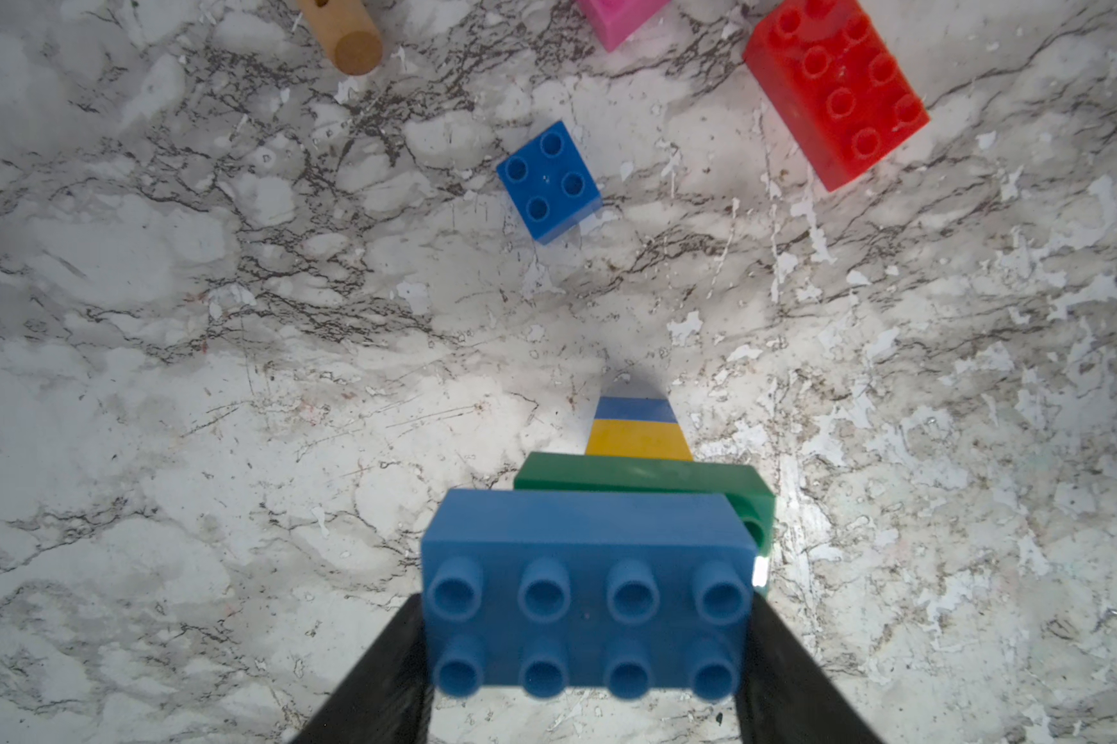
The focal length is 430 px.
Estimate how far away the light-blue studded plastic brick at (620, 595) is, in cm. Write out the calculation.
Physical size ≈ 5.8 cm
Edge pixels: (424, 592), (751, 597)
Apparent size = √((751 − 424)² + (597 − 592)²) = 327 px
Distance = focal length × physical size ÷ apparent size = 430 × 5.8 ÷ 327 = 7.6 cm
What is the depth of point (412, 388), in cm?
21.1
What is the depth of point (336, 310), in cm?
20.9
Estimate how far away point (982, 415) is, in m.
0.183
